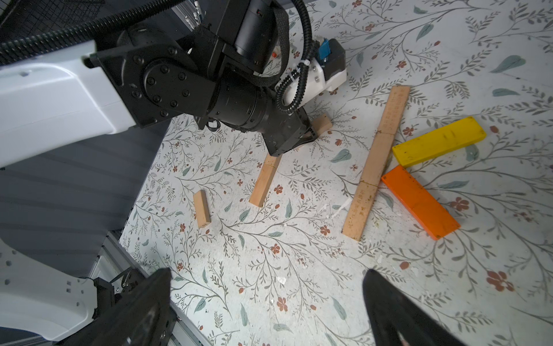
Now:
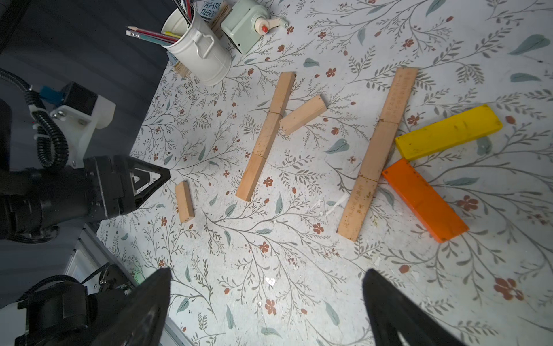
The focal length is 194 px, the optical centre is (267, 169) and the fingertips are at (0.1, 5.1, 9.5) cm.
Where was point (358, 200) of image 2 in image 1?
[360, 203]
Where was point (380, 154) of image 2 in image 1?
[379, 162]
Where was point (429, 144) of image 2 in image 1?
[422, 152]
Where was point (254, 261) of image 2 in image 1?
[266, 262]
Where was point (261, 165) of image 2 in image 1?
[271, 174]
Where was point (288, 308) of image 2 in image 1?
[298, 304]
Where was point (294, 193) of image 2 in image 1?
[302, 198]
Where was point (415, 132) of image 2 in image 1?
[409, 142]
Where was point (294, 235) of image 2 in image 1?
[303, 237]
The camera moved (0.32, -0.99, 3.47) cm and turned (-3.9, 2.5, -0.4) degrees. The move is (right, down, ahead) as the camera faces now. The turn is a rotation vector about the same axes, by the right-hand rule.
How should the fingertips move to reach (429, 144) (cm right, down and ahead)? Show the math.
Same point in image 1: (422, 152)
Lens distortion: small
With the camera's turn undone = (422, 152) rotated by (3.9, -2.5, 0.4) degrees = (410, 140)
Disparity in x = 410 - 429 = -19 px
Pixels from centre = 410 - 267 = 143 px
Depth = (focal length · move right - pixels from centre · move ahead) / disparity = (194 · 0.32 - 143 · 3.47) / (-19) = (62.08 - 496.21) / (-19) = -434.13 / (-19) = 22.8 cm
Right of the camera ≈ 19.1 cm
Down from the camera ≈ -2.8 cm
From the fingertips = (right, down, depth) - fingertips = (19.1, -2.8, 22.8) - (0.1, 5.1, 9.5) = (19.0, -7.9, 13.3) cm
Between the fingers? no
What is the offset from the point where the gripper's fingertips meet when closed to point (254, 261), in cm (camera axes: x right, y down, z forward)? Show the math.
Same point in image 1: (266, 262)
Lens distortion: small
With the camera's turn undone = (266, 262) rotated by (3.9, -2.5, 0.4) degrees = (257, 246)
Disparity in y = 246 - 261 = -15 px
Pixels from centre = 246 - 169 = 77 px
Depth = (focal length · move down - pixels from centre · move ahead) / disparity = (194 · (-0.99) - 77 · 3.47) / (-15) = (-192.06 - 267.19) / (-15) = -459.25 / (-15) = 30.6 cm
Right of the camera ≈ -2.1 cm
Down from the camera ≈ 13.5 cm
From the fingertips = (right, down, depth) - fingertips = (-2.1, 13.5, 30.6) - (0.1, 5.1, 9.5) = (-2.2, 8.4, 21.1) cm
Between the fingers? no
